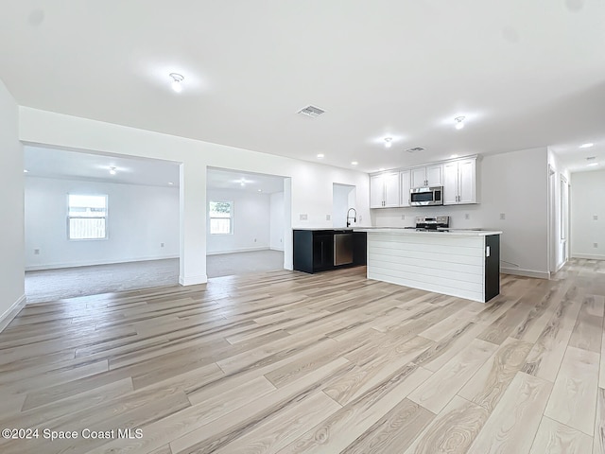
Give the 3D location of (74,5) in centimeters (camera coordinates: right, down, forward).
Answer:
(-154, -149, 174)

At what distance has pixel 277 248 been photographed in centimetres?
1089

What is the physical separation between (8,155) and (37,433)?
3.17m

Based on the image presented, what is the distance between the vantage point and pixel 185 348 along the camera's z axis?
227 cm

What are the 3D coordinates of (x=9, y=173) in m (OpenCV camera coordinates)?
(-3.38, -0.62, 2.99)

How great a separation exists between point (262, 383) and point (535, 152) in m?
6.33

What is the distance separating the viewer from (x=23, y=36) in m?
2.01

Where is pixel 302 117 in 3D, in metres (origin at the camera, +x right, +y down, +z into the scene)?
(0.01, -1.51, 3.58)

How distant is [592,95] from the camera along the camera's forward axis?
290 centimetres

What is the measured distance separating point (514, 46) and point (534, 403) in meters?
2.61

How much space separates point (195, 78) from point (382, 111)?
7.36 feet

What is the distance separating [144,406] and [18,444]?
21.1 inches

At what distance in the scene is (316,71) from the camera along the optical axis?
2.47 metres

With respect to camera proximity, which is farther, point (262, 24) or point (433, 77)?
point (433, 77)

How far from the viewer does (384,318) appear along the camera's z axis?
9.66 ft

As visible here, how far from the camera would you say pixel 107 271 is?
245 inches

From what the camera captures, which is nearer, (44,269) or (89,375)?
(89,375)

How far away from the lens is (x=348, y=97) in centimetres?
299

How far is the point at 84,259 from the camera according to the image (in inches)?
288

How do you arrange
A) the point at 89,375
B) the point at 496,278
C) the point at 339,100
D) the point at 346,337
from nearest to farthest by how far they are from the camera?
the point at 89,375
the point at 346,337
the point at 339,100
the point at 496,278

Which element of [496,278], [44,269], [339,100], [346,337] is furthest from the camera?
[44,269]

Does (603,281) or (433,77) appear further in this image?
(603,281)

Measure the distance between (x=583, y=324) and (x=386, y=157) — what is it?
162 inches
